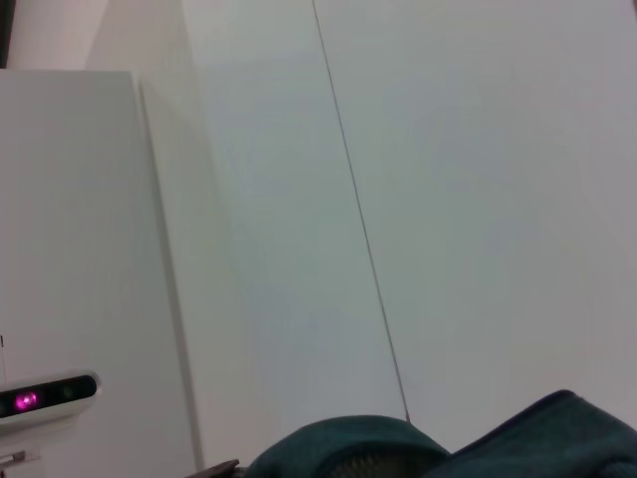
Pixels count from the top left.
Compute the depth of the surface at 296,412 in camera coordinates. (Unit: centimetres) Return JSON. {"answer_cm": 95.6}
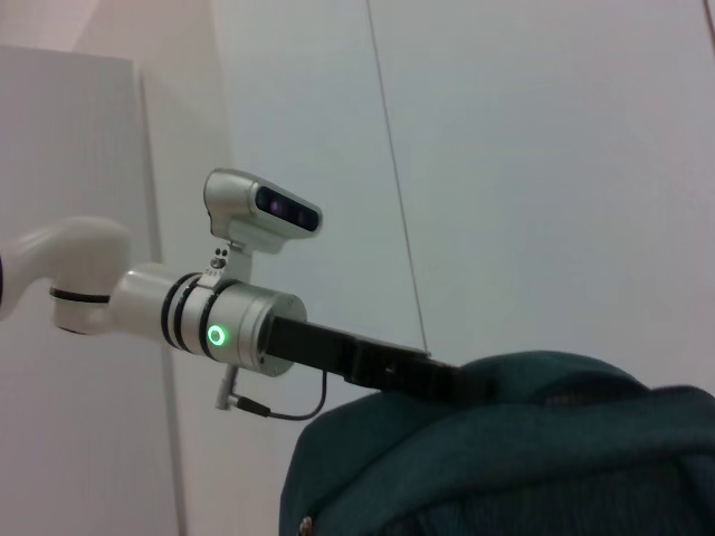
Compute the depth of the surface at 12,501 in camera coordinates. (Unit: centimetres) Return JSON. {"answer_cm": 125.3}
